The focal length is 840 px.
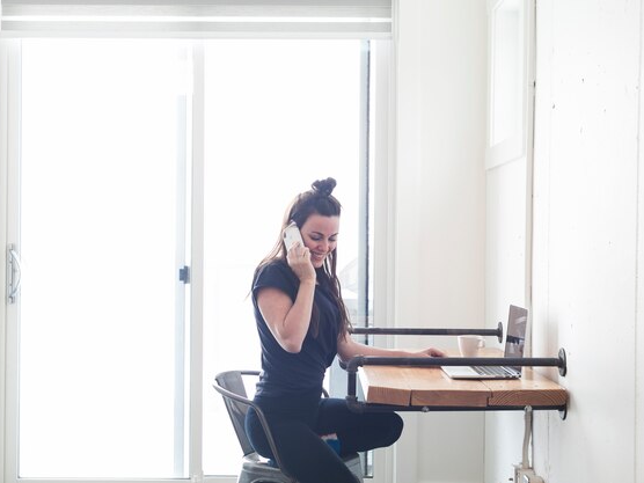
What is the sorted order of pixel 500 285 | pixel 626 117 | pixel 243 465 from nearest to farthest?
pixel 626 117, pixel 243 465, pixel 500 285

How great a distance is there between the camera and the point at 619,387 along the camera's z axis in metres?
1.94

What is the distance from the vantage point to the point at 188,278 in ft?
12.1

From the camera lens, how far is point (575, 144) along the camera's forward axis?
2.28 meters

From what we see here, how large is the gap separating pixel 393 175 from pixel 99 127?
1328 millimetres

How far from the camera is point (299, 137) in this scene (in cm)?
374

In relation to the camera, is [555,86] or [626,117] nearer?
[626,117]

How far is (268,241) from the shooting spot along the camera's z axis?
3.74 m

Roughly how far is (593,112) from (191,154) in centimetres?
199

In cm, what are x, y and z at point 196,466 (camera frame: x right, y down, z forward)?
(-55, 98, 364)

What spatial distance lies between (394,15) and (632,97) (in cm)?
183

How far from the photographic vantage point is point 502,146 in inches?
123

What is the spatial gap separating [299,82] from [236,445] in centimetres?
164

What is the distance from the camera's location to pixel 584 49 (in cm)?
221

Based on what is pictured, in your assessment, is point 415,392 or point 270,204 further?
point 270,204

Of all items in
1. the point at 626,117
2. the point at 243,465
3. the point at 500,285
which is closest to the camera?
the point at 626,117

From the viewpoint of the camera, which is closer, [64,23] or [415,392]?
[415,392]

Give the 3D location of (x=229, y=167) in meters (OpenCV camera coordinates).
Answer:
(-0.41, -0.33, 3.71)

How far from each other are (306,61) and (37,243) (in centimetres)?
144

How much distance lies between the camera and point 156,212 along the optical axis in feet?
12.2

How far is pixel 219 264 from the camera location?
3703 mm

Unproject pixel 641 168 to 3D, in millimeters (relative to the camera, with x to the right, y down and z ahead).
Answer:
(687, -157, 1809)

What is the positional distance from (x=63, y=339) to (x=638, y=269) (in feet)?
8.70
